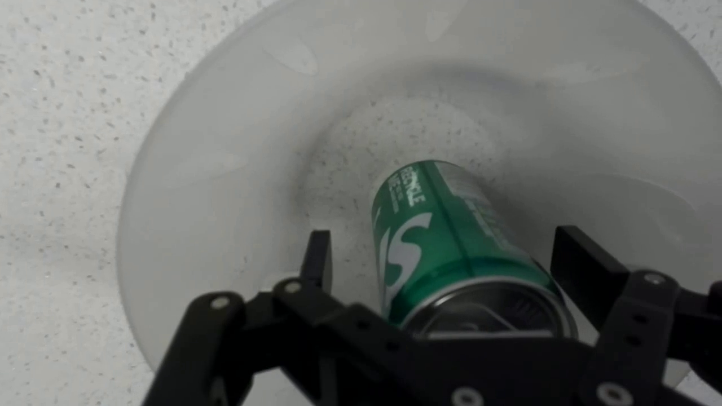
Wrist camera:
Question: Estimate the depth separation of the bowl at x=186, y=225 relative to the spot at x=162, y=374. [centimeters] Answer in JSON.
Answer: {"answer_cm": 5.5}

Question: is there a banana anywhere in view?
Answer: no, there isn't one

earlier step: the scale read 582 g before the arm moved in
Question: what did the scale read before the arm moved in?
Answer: it read 582 g

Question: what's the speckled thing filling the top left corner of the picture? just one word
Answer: countertop

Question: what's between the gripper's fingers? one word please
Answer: can

